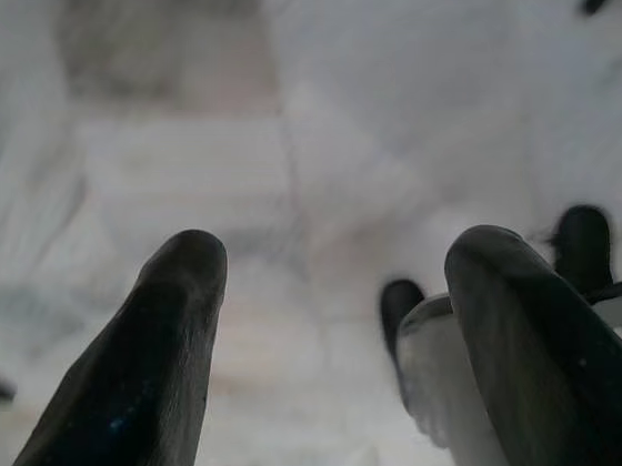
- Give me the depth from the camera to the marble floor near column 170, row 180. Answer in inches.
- 24.3 in.
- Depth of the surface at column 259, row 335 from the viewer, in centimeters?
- 63.0 cm.
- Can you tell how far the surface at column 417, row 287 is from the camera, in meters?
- 0.607 m.
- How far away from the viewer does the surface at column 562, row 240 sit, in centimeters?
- 58.2 cm.
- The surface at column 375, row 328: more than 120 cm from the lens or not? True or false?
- False.
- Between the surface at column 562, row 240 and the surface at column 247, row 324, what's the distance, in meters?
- 0.438 m.
